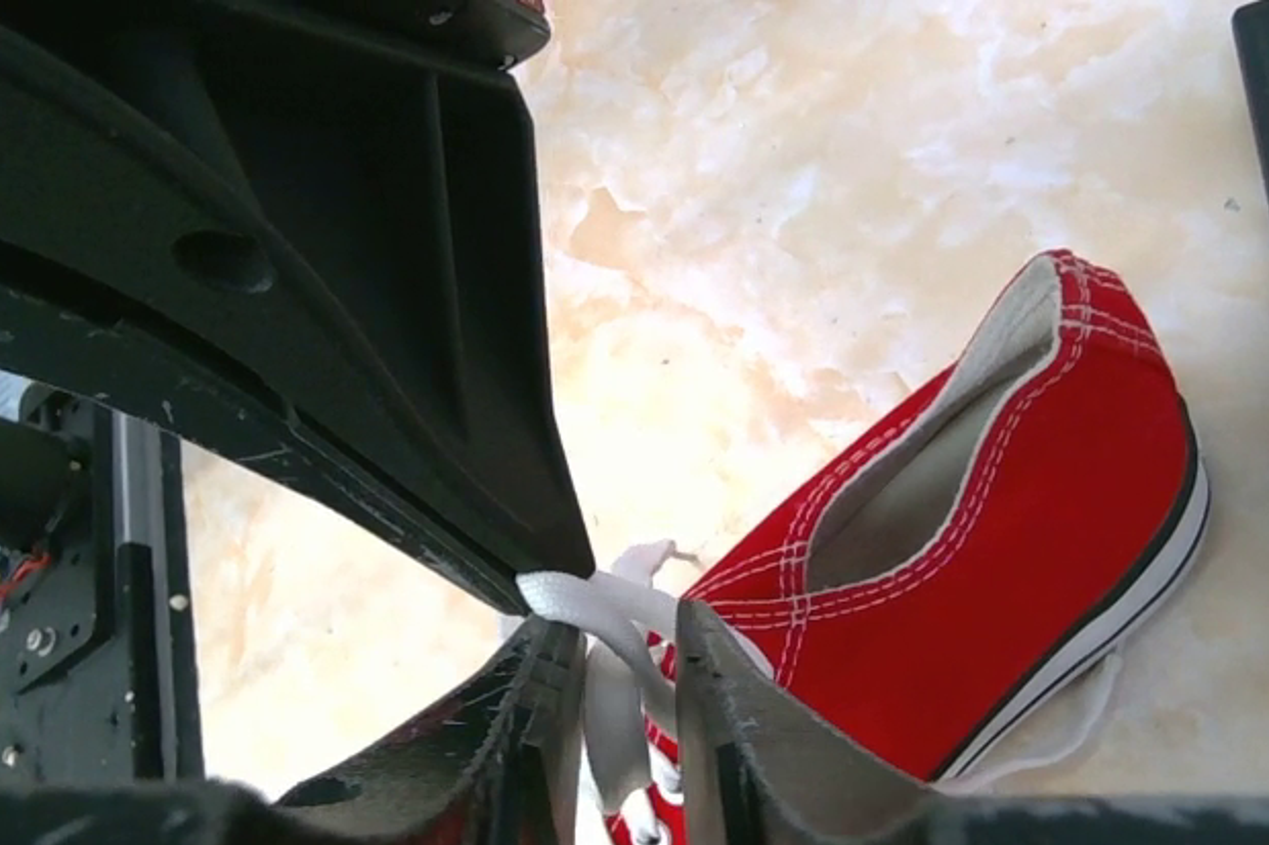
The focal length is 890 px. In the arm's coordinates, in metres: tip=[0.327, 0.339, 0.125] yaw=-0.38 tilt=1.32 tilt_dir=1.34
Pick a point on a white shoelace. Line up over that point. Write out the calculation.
White shoelace: pixel (610, 604)
Where the gripper would land: (621, 619)
Error right in the image ≈ 0.004 m
Error up in the image ≈ 0.000 m
Image right, in the arm's axes = (cos(yaw), sin(yaw)) = (cos(-0.38), sin(-0.38)) = (0.929, -0.371)
Image up, in the arm's axes = (-sin(yaw), cos(yaw)) = (0.371, 0.929)
Move = error right · image right + error up · image up = 0.004 · (0.929, -0.371) + 0.000 · (0.371, 0.929) = (0.004, -0.001) m
Goal = tip + move = (0.327, 0.339) + (0.004, -0.001) = (0.331, 0.338) m
Distance to move = √(0.004² + (-0.001)²) = 0.004 m
Lined up already (within 0.02 m)? 0.004 < 0.02, so yes
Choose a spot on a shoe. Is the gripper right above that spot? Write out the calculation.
Shoe: pixel (954, 571)
Where the gripper would land: (621, 619)
Error right in the image ≈ 0.048 m
Error up in the image ≈ 0.016 m
Image right, in the arm's axes = (cos(yaw), sin(yaw)) = (cos(-0.38), sin(-0.38)) = (0.929, -0.371)
Image up, in the arm's axes = (-sin(yaw), cos(yaw)) = (0.371, 0.929)
Move = error right · image right + error up · image up = 0.048 · (0.929, -0.371) + 0.016 · (0.371, 0.929) = (0.051, -0.003) m
Goal = tip + move = (0.327, 0.339) + (0.051, -0.003) = (0.378, 0.336) m
Distance to move = √(0.051² + (-0.003)²) = 0.051 m
Lined up (within 0.02 m)? 0.051 ≥ 0.02, so no
